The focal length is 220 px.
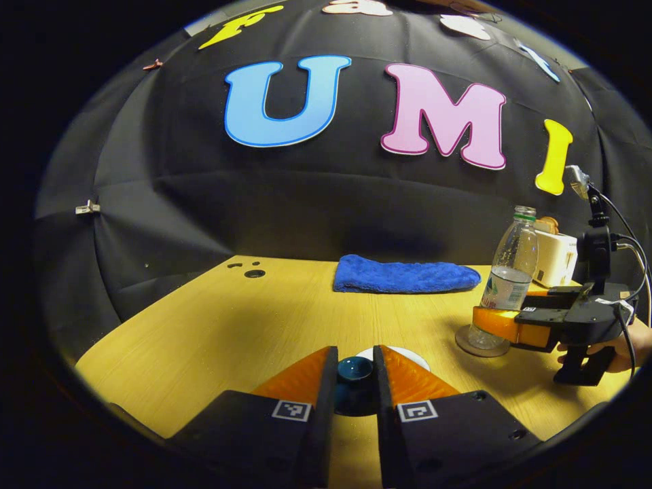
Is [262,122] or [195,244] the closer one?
[262,122]

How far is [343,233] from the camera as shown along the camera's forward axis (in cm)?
58.2

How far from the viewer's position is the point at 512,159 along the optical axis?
386mm

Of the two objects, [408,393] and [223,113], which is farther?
[223,113]

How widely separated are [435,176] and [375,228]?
219 millimetres

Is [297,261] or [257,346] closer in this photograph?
[257,346]

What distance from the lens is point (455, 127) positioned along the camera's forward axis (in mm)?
389

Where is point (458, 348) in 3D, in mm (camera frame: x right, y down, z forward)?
(185, 172, 240)

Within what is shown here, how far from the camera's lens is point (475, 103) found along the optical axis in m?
0.341

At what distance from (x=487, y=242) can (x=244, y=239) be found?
0.731 metres

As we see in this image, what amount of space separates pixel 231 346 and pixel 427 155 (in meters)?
0.580

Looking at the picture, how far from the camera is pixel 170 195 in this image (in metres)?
0.547

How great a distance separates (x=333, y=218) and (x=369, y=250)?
143 mm

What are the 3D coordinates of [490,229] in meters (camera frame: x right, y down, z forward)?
(0.460, -0.053, 0.496)

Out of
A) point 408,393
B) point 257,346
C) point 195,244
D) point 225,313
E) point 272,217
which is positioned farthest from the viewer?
point 195,244

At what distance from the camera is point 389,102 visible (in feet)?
1.308

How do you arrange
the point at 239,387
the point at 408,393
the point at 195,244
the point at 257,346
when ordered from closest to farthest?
the point at 408,393 < the point at 239,387 < the point at 257,346 < the point at 195,244

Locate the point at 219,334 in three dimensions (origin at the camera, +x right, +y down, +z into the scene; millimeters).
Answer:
(-172, 156, 290)

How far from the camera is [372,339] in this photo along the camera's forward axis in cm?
29.2

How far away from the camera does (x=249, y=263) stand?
0.645 meters

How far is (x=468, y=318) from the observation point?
315 millimetres

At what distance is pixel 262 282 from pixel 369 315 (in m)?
0.274

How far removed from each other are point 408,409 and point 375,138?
533 mm
